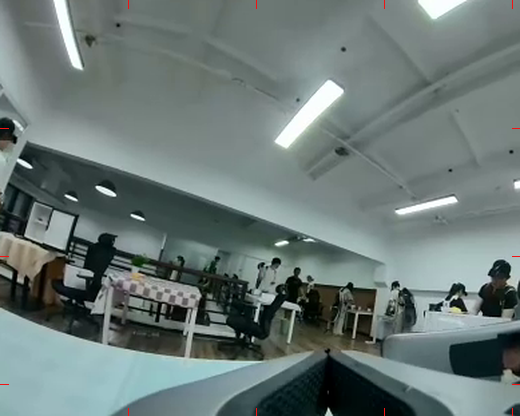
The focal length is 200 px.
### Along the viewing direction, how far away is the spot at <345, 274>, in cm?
487

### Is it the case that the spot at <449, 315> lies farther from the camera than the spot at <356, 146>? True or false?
false

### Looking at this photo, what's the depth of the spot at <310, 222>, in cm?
382

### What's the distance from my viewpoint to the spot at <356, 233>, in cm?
411

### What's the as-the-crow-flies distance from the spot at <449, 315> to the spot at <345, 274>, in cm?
430

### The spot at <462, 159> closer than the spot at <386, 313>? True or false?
true

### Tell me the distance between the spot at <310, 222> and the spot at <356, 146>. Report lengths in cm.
163

